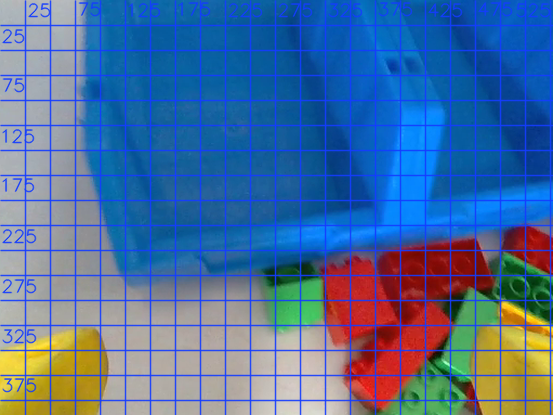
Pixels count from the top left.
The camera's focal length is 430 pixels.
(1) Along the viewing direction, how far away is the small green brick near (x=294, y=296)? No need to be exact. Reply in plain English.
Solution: The camera sees the small green brick near (x=294, y=296) at a depth of 10 inches.
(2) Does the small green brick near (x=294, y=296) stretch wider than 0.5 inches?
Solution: yes
